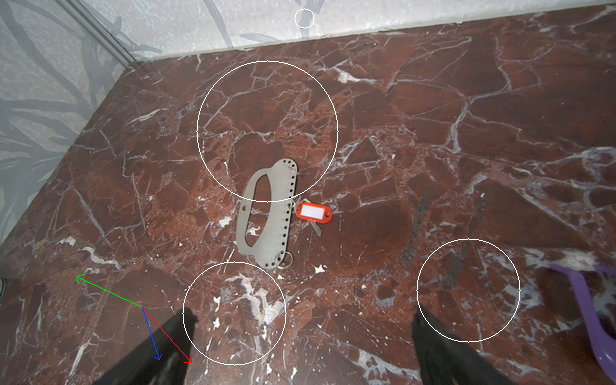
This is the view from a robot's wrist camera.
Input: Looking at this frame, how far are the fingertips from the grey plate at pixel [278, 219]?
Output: 8.1 inches
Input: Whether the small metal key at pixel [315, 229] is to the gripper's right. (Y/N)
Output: Y
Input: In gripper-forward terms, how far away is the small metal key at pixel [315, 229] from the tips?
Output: 6.6 inches
